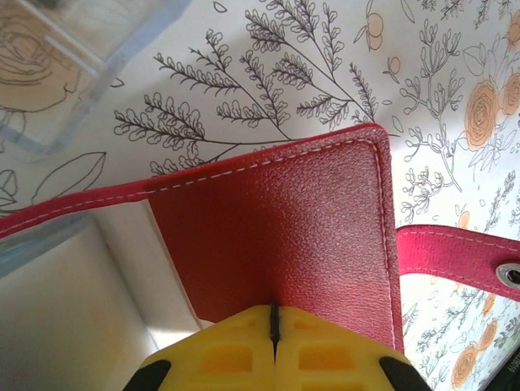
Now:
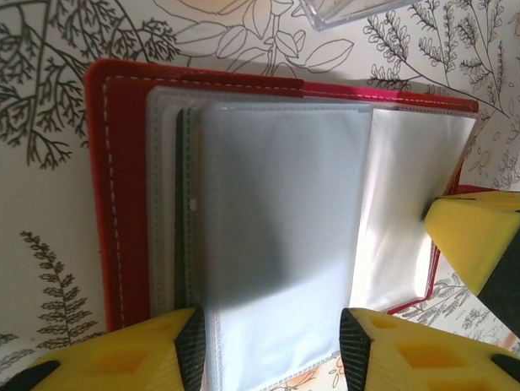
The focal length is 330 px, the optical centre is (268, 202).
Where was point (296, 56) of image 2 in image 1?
[11, 201]
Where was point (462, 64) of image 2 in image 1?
[300, 109]
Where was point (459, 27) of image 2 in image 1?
[277, 72]
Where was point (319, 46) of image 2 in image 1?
[48, 176]
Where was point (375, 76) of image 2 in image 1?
[160, 173]
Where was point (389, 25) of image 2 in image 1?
[158, 111]
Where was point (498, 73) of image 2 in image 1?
[362, 97]
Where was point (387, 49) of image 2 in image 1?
[166, 137]
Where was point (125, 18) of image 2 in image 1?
out of view
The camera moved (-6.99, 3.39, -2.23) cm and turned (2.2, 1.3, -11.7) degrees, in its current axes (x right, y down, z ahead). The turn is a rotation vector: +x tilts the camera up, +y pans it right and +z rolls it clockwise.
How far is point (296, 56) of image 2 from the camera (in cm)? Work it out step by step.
Match in image 1: (11, 201)
Lens distortion: small
With the camera's turn undone = (11, 201) rotated by (-2.2, -1.3, 11.7) degrees = (4, 160)
Shift in x = 4 − 296 = -292 px
Pixels from centre = 4 − 268 = -264 px
Depth = (focal length × move right − pixels from centre × move ahead) / shift = (330 × (-6.99) − (-264) × (-2.23)) / (-292) = (-2306.7 − 588.72) / (-292) = -2895.42 / (-292) = 9.9 cm
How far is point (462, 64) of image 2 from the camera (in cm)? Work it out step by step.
Match in image 1: (300, 109)
Lens distortion: small
With the camera's turn undone = (300, 109) rotated by (-2.2, -1.3, 11.7) degrees = (309, 130)
Shift in x = 309 − 462 = -153 px
Pixels from centre = 309 − 268 = 41 px
Depth = (focal length × move right − pixels from centre × move ahead) / shift = (330 × (-6.99) − 41 × (-2.23)) / (-153) = (-2306.7 − (-91.43)) / (-153) = -2215.27 / (-153) = 14.5 cm
